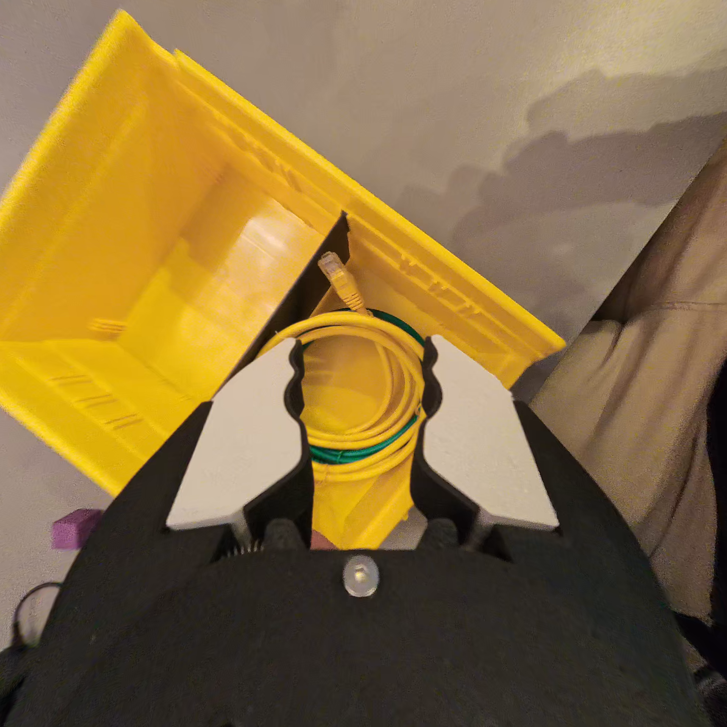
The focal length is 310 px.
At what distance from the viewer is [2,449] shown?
11.93 inches

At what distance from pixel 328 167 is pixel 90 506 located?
0.378 m

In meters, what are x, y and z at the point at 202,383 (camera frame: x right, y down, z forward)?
(-0.142, 0.018, 0.270)

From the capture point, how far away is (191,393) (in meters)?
0.271

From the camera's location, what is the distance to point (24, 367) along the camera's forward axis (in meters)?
0.194

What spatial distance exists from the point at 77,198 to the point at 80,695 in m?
0.247

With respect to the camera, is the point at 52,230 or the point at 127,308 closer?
the point at 52,230

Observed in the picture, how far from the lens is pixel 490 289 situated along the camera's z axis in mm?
149

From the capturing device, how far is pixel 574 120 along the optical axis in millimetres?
235

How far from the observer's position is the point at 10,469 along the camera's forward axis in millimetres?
304

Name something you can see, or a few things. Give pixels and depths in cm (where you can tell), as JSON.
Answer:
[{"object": "yellow bin", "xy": [130, 244], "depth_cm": 23.0}, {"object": "coiled yellow ethernet cord", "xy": [377, 393]}, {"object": "green cord", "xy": [354, 452]}, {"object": "purple block", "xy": [72, 529], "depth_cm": 27.7}]

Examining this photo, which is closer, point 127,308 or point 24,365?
point 24,365

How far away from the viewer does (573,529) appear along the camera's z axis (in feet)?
0.193

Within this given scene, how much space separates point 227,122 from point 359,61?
0.142m

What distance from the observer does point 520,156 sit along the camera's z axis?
24.0 centimetres

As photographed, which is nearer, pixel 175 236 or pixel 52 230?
pixel 52 230

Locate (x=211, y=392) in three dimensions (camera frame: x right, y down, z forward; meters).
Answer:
(-0.134, 0.026, 0.270)

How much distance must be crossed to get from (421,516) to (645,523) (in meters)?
0.174
